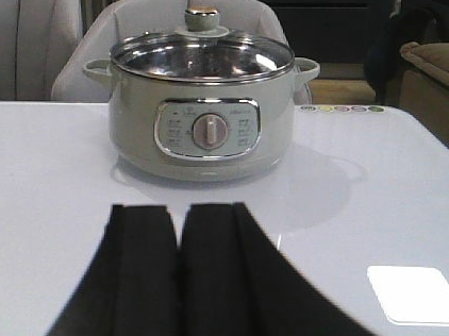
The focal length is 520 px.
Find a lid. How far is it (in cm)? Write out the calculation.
Pixel: (238, 57)
Edges: (111, 57), (293, 57)
Size in pixels = 293 - 111 = 182 px
True size ≈ 22.7 cm
Distance = focal length × true size / size in pixels = 520 × 22.7 / 182 = 64.9 cm
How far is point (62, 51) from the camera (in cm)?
141.5
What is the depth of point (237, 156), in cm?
59.6
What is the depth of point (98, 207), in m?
0.592
